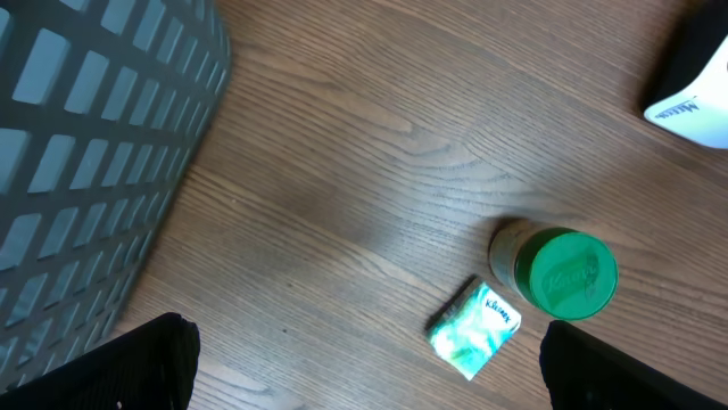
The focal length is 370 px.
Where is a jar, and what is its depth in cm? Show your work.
Position in the image: (552, 262)
Edges: (534, 304), (571, 229)
Apparent span = √((571 − 534)² + (304 − 229)²) = 84 px
True span ≈ 6.0 cm
Depth = focal length × true span / apparent span = 370 × 6.0 / 84 = 26.4 cm
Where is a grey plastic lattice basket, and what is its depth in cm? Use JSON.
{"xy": [115, 64], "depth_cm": 16.1}
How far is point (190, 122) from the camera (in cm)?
26.8
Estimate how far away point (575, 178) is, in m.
0.344
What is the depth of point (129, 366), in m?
0.073
